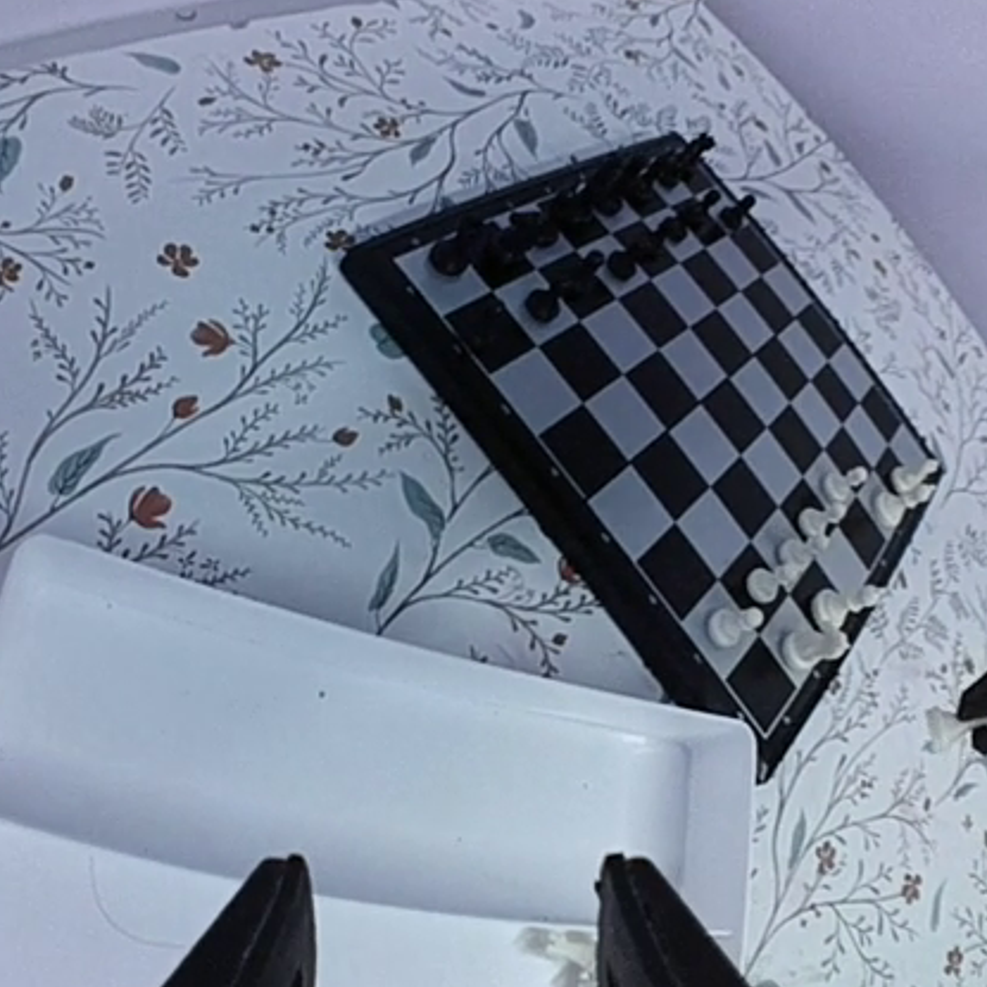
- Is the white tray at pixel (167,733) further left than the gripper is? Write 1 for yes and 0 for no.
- 1
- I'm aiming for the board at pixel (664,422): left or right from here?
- Right.
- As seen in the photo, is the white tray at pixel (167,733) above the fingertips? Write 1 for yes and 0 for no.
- 1.
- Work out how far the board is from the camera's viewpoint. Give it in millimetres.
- Roughly 360 mm.
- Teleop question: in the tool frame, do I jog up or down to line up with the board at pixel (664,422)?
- Down.
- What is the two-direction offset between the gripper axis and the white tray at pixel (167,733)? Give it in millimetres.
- 90 mm left / 84 mm down.
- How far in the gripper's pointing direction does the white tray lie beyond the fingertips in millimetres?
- Roughly 115 mm.
